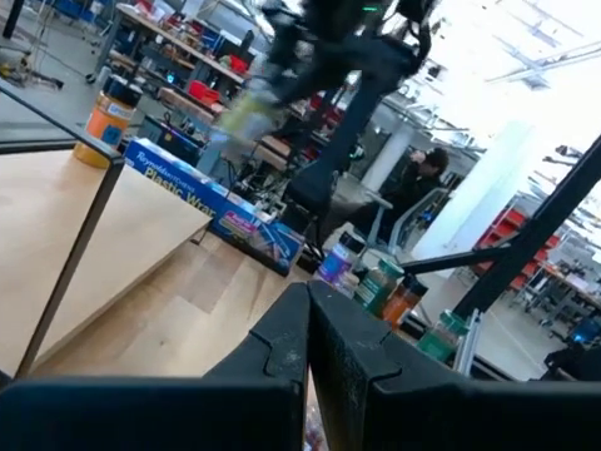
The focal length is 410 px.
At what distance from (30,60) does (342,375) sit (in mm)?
4086

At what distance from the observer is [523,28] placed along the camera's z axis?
10.852ft

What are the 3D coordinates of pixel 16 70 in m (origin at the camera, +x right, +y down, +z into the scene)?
(-2.258, -1.233, 3.018)

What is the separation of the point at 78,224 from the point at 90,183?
109mm

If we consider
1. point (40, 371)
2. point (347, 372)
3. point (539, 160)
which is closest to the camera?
point (347, 372)

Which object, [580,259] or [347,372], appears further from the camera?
[580,259]

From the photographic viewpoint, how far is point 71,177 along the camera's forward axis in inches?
16.97

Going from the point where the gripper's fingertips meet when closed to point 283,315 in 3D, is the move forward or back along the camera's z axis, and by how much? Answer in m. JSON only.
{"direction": "back", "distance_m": 0.028}

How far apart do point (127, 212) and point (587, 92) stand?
12.413 ft

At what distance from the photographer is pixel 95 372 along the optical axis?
10.99 inches

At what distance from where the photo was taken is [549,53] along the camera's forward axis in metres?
3.349

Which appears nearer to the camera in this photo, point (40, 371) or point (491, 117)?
point (40, 371)

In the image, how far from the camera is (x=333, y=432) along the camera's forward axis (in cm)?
7.9

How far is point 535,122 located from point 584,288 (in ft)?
5.084

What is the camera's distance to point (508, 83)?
3.573 metres

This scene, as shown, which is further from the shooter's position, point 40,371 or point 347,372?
point 40,371

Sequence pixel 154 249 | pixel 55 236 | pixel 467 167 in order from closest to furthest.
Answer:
pixel 55 236 < pixel 154 249 < pixel 467 167

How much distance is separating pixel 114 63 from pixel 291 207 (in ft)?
11.593

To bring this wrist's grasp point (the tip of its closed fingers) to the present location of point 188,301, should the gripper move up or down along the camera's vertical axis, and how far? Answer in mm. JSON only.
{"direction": "down", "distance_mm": 62}

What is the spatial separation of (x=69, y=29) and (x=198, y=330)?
13.943 feet

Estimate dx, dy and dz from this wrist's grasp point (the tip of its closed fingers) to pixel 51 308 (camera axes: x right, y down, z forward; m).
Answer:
(-0.123, 0.021, 0.080)

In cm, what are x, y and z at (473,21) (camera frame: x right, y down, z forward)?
(140.0, -165.5, 342.0)

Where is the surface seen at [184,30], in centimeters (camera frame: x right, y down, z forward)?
(-99.9, -167.4, 340.3)

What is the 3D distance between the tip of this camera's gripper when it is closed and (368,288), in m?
0.596

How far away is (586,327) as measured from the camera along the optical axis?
3.650m

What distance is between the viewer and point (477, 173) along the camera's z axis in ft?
11.131

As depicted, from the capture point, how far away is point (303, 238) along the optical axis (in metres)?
0.703
